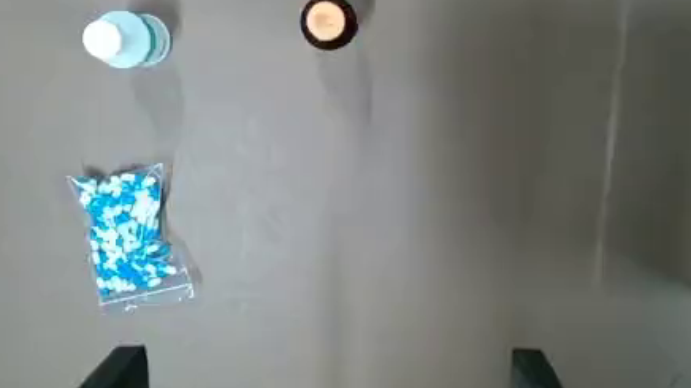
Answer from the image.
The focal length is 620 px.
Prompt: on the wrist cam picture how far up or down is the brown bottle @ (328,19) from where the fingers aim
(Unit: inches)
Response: up by 4.5

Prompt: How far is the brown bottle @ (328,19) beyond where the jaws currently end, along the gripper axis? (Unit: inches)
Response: 12.6

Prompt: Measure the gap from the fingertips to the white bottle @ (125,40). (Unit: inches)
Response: 15.2

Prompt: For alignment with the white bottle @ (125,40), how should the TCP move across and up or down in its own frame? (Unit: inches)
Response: left by 7.1, then up by 4.0

